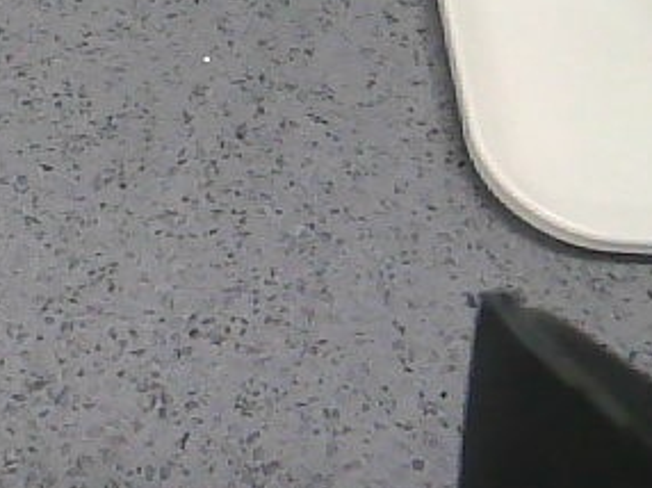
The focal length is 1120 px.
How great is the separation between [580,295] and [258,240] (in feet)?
0.277

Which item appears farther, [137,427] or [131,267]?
[131,267]

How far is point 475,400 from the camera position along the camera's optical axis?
0.394 ft

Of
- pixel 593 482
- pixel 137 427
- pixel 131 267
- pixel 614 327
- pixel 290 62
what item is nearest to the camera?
pixel 593 482

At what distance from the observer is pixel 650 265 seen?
1.040 feet

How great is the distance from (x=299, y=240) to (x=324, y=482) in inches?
2.48

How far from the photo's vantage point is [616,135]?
337mm

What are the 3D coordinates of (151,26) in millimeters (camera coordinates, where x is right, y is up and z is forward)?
(-50, 63, 321)

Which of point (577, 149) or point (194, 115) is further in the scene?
point (577, 149)

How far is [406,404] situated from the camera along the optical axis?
10.98 inches

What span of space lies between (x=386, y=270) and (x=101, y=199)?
0.076 metres

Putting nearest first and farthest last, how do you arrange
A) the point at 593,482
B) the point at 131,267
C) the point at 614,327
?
the point at 593,482 → the point at 131,267 → the point at 614,327

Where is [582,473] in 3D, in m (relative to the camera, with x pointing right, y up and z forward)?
(0.020, -0.018, 0.097)

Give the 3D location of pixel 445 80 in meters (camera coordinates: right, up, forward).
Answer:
(0.035, 0.048, 0.335)

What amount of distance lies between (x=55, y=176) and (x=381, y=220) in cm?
8.7

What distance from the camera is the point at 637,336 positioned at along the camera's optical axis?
304mm

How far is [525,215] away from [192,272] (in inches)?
3.54

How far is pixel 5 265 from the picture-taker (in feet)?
0.891

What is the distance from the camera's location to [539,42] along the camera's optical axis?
1.147 feet

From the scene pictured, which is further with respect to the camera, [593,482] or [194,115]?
[194,115]

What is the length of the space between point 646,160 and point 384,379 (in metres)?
0.109

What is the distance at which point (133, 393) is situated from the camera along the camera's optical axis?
0.263m

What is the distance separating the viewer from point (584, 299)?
30.6 cm
